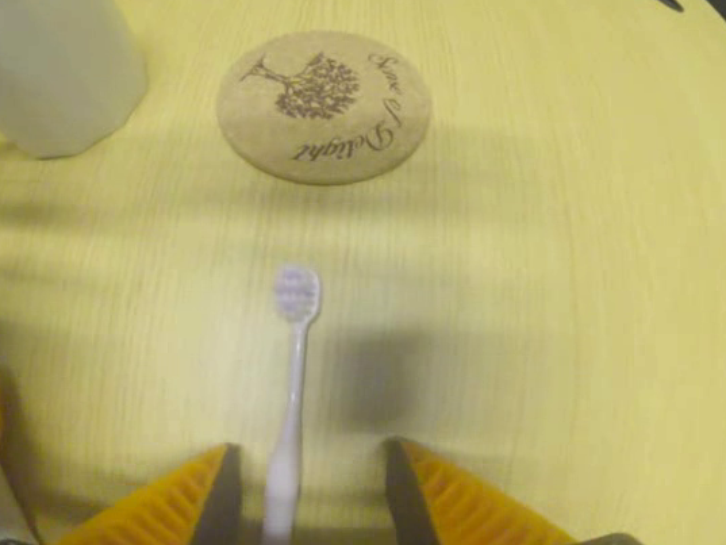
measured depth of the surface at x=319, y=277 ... 158 mm.
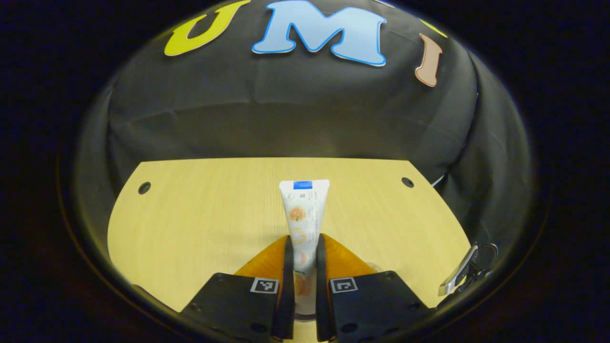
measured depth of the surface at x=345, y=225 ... 325 mm.
